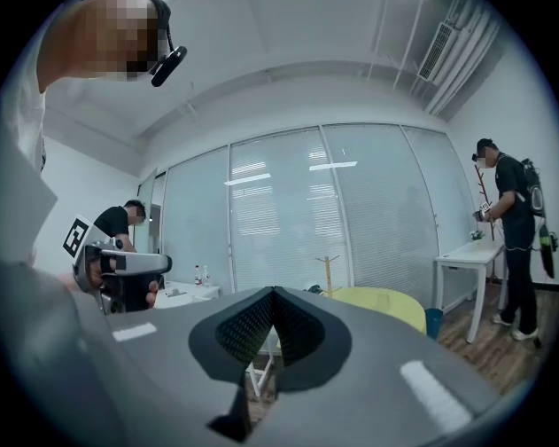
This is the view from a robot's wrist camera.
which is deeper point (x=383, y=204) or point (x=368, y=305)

point (x=383, y=204)

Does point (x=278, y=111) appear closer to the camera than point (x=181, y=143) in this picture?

yep

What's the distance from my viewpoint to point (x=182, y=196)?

1.44 meters

